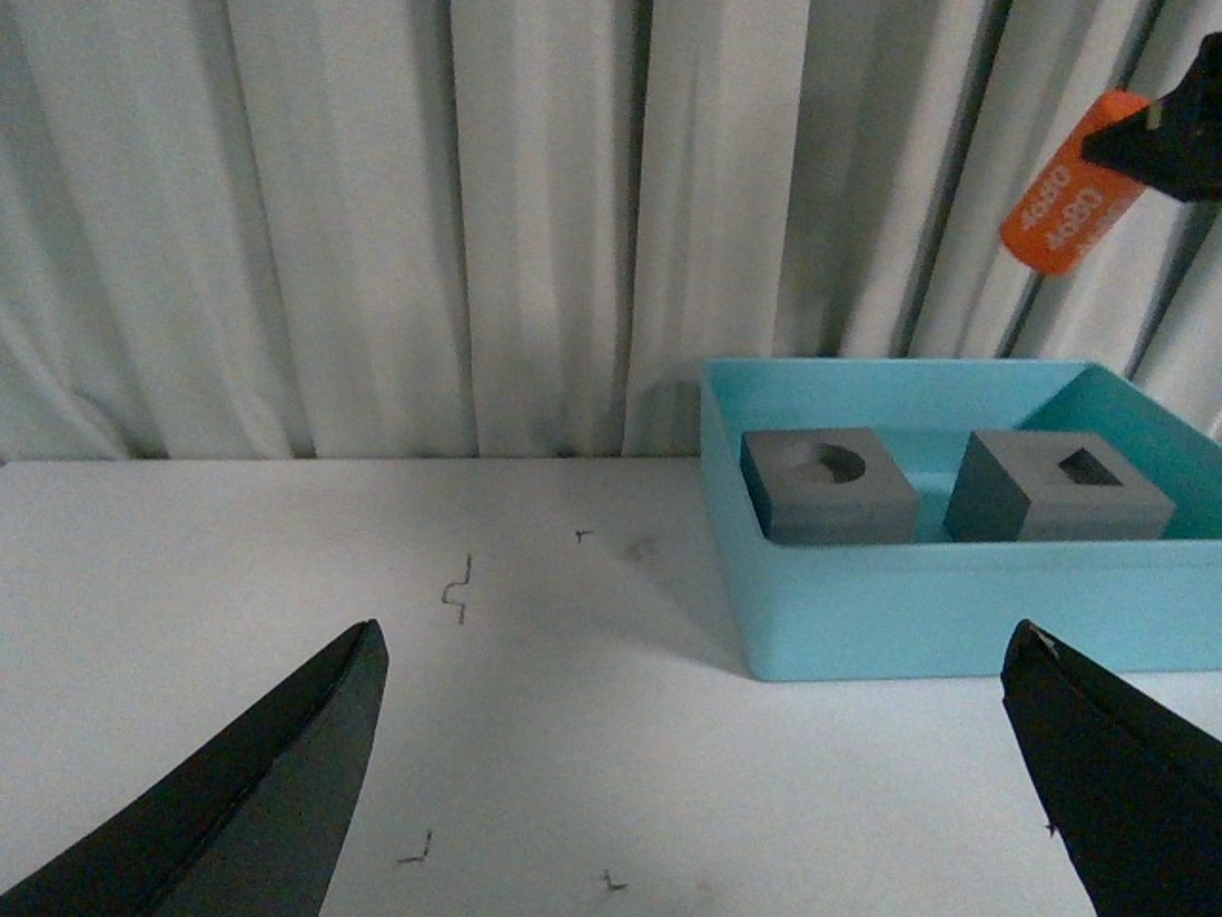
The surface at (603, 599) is 0 cm above the table.
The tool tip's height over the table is 26 cm.
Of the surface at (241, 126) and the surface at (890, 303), the surface at (241, 126) is higher.
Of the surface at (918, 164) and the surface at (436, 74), the surface at (436, 74) is higher.
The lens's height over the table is 34 cm.
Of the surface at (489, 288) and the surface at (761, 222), the surface at (761, 222) is higher.
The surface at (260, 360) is 9 cm above the table.
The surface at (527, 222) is 20 cm above the table.
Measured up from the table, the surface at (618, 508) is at 0 cm.
